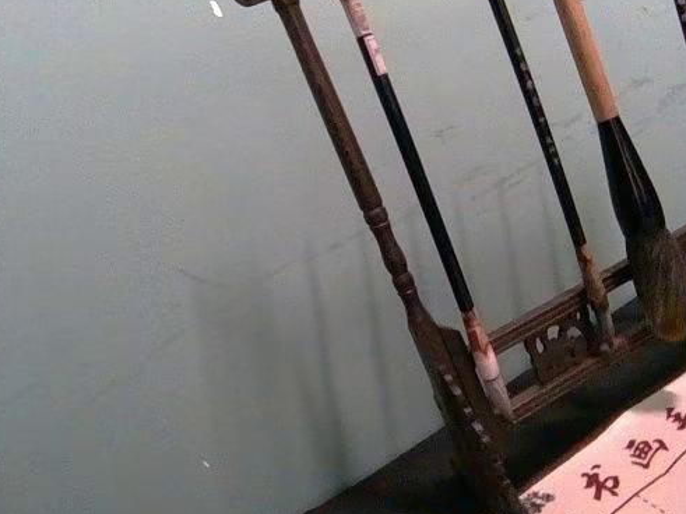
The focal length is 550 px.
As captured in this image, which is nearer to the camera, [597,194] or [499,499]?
[499,499]

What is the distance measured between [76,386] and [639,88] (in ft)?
1.609

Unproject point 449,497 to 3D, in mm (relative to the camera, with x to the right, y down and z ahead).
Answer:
(60, 136, 310)

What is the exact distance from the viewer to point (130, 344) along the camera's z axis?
14.60 inches

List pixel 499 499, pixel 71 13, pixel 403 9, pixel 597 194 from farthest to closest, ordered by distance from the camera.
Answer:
pixel 597 194
pixel 403 9
pixel 71 13
pixel 499 499

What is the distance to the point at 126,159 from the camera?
0.350m

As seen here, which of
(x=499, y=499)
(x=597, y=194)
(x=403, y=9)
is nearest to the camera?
(x=499, y=499)

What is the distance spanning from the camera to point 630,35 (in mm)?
443

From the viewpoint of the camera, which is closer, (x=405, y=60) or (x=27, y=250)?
(x=27, y=250)

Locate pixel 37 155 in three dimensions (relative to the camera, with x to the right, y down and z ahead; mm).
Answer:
(-184, -61, 336)

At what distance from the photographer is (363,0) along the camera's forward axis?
0.373 meters

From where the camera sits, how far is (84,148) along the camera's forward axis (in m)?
0.342

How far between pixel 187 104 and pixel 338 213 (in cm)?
12.5

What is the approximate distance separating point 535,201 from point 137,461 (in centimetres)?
35.1

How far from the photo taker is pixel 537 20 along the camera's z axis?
417mm

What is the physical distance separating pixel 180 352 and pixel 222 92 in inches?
6.95

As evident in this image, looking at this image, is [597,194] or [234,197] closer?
[234,197]

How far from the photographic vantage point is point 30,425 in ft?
1.186

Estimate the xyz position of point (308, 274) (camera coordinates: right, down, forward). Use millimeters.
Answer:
(-25, 12, 397)

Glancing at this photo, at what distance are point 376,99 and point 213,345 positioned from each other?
0.677 ft

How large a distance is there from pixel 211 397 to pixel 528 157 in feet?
0.987

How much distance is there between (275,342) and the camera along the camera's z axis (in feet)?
1.306

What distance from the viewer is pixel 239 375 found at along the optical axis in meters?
0.394
